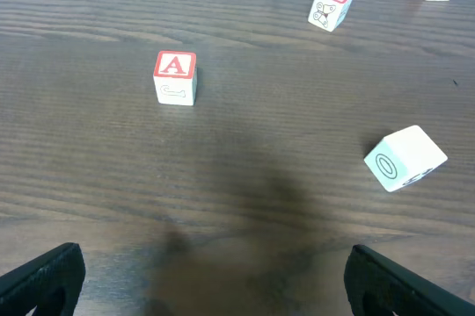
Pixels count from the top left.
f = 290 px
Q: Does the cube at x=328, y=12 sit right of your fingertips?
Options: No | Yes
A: Yes
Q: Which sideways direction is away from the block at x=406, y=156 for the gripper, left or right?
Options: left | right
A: left
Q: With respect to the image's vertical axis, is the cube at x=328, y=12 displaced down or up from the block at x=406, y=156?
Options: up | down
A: up
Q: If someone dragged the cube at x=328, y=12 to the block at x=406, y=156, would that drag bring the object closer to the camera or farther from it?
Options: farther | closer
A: closer
